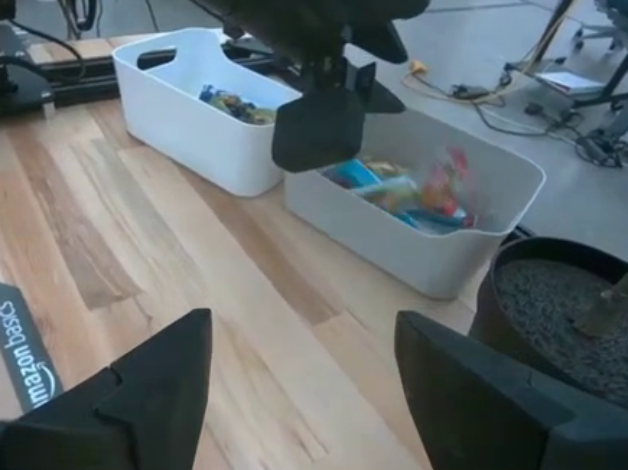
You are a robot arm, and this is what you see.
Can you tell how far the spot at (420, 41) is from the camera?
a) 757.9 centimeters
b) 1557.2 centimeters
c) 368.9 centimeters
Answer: c
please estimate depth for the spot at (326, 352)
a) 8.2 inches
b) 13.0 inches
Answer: b
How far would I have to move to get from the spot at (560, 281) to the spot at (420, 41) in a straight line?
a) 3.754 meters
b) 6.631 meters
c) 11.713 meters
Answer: a
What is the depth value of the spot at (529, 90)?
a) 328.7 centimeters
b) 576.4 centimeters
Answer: a
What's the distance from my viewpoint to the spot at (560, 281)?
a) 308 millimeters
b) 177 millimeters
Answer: a
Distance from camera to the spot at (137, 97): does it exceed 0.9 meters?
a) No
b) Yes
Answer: a
